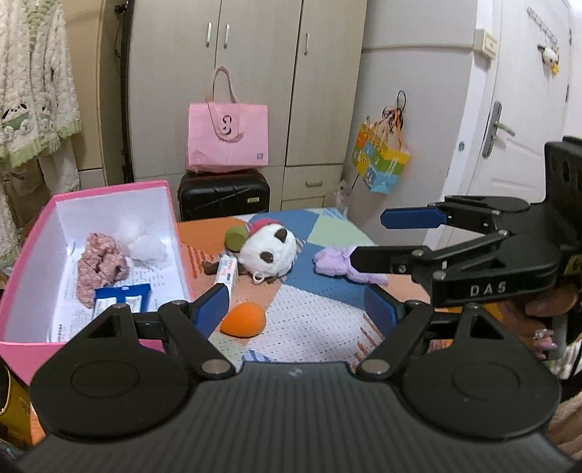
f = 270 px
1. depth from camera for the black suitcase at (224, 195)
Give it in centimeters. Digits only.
98.1
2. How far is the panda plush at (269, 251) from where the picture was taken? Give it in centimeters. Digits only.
36.1
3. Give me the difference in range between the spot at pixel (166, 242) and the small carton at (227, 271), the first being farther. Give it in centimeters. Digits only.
7.9
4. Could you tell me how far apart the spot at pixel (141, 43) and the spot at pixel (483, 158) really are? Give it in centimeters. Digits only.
136.0
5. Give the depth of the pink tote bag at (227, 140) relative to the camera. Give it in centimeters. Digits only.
98.0
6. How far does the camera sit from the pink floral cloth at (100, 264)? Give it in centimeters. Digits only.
30.5
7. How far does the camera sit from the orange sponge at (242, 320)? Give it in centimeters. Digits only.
28.6
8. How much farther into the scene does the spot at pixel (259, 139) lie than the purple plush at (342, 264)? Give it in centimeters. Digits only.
62.8
